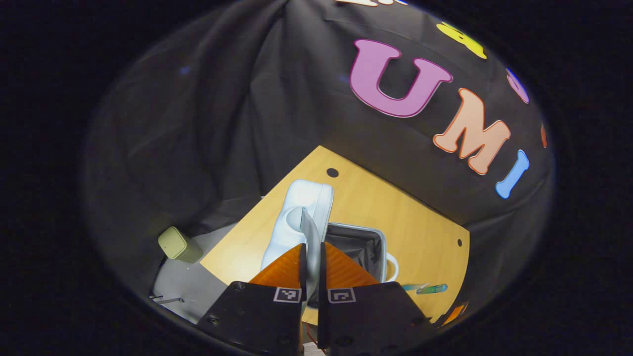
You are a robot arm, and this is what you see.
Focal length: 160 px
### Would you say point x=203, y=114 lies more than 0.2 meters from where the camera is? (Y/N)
Y.

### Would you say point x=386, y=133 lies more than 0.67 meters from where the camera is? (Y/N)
N.

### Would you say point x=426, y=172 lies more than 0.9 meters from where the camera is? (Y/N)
N.

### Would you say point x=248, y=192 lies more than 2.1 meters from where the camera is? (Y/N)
N.

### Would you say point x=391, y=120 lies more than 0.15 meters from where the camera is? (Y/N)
Y.

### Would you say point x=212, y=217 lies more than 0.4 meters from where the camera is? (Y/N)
Y.

